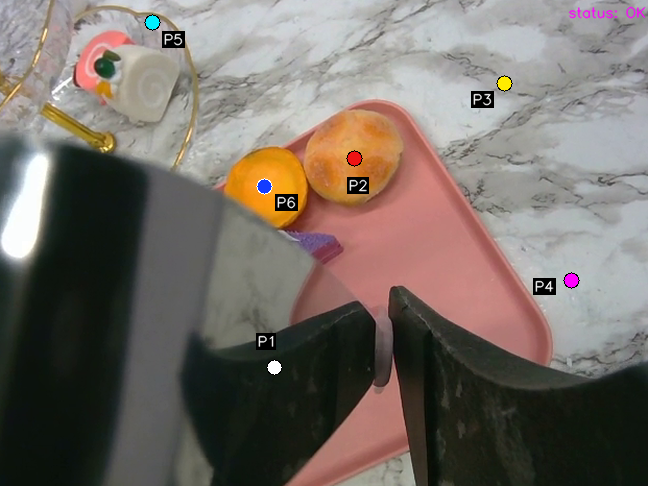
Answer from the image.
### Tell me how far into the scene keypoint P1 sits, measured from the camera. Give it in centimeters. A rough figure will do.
8

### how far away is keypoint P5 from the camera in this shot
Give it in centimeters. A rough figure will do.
40

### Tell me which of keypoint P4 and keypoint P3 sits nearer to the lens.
keypoint P4

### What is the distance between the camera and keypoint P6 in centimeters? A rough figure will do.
28

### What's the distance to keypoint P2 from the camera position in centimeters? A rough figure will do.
26

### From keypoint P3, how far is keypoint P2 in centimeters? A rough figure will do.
13

